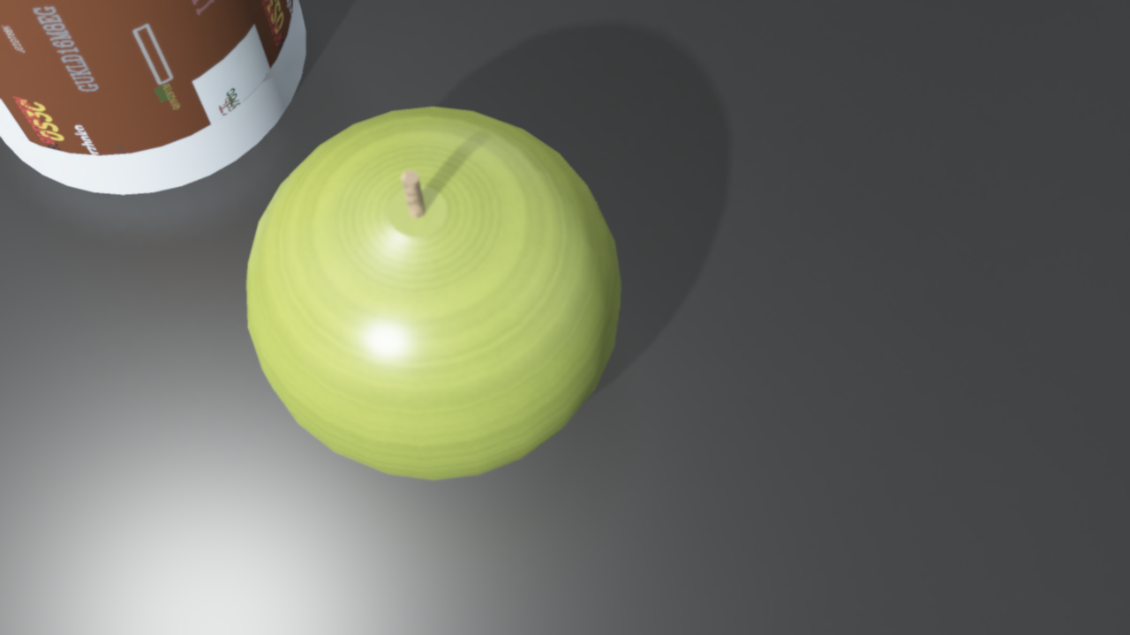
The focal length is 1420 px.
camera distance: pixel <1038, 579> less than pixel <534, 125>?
Yep
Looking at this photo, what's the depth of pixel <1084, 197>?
Approximately 28.1 cm.
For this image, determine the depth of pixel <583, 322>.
Roughly 22.4 cm.
